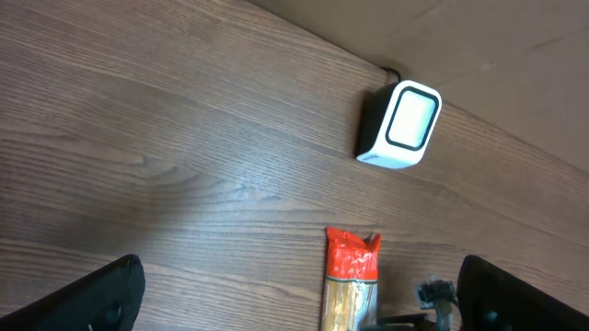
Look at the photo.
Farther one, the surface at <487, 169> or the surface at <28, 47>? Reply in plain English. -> Between the surface at <487, 169> and the surface at <28, 47>, the one lying at greater depth is the surface at <487, 169>.
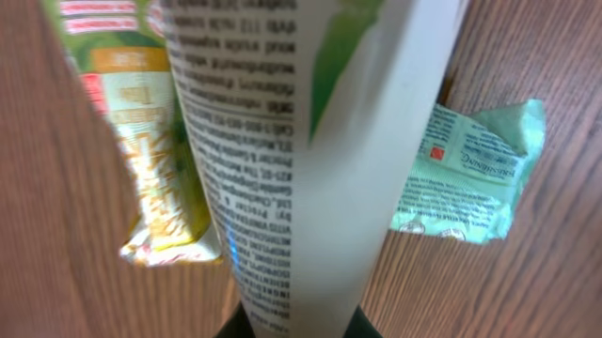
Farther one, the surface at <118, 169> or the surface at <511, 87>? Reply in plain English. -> Between the surface at <118, 169> and the surface at <511, 87>, the one lying at greater depth is the surface at <118, 169>.
